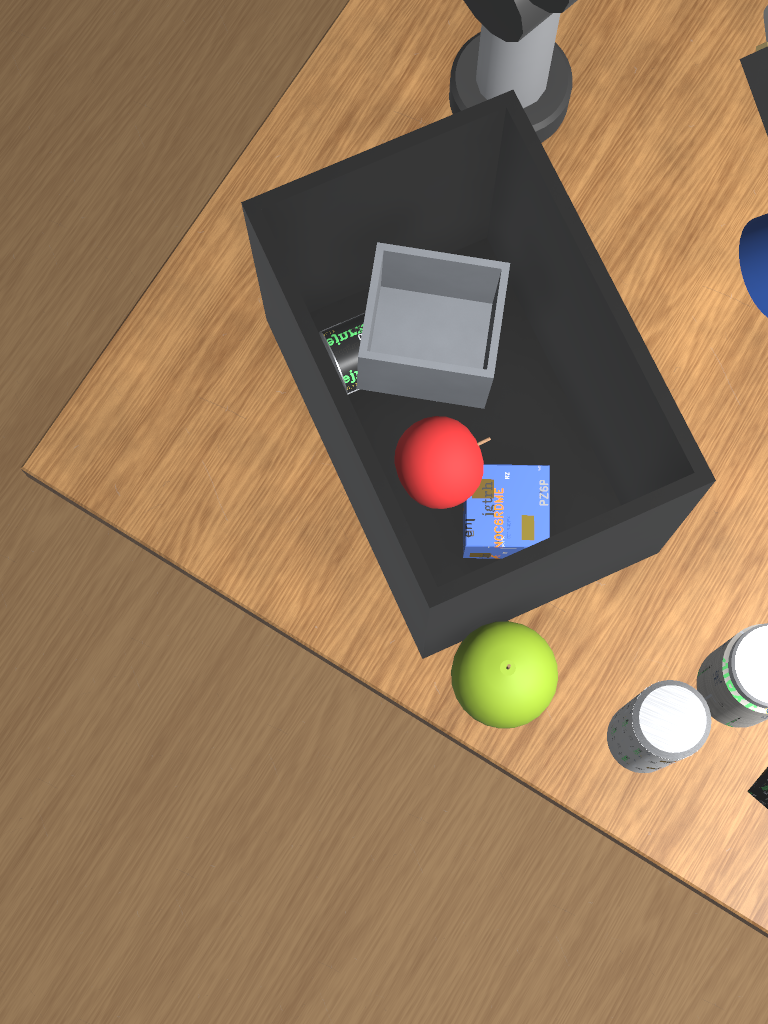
- How much distance separates the camera from the can located at x=659, y=727?
- 104.4 cm
- What distance separates the bin located at x=432, y=325 from the can located at x=659, y=727?
- 35.3 cm
- The bin located at x=432, y=325 is how far from the camera?
- 119.1 cm
- If you measured from the camera, how much farther would the surface at x=42, y=124 be than the surface at x=757, y=689?
- 121.9 cm
- Can you estimate how far the box located at x=507, y=511 is from the surface at x=42, y=124?
- 138.0 cm
